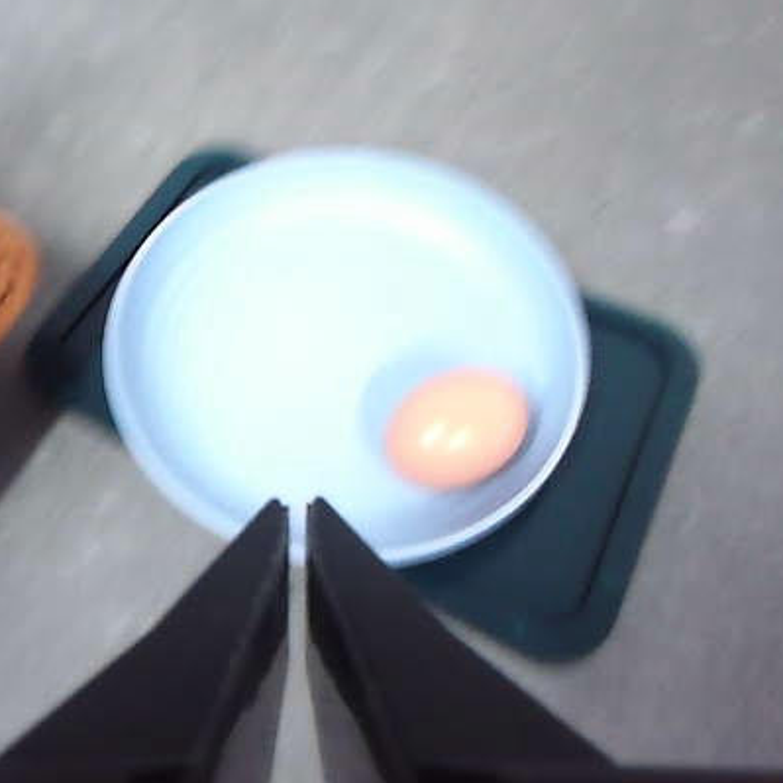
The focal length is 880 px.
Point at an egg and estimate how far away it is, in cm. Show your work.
Pixel: (462, 422)
Edge pixels: (388, 451), (527, 404)
Apparent size = √((527 - 388)² + (451 - 404)²) = 147 px
Real size ≈ 5.6 cm
Depth = focal length · real size / apparent size = 880 · 5.6 / 147 = 33.5 cm
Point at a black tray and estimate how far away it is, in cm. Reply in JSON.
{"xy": [544, 579], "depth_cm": 33.9}
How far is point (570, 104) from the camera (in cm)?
49.0
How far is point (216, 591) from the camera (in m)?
0.094
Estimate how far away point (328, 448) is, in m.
0.366
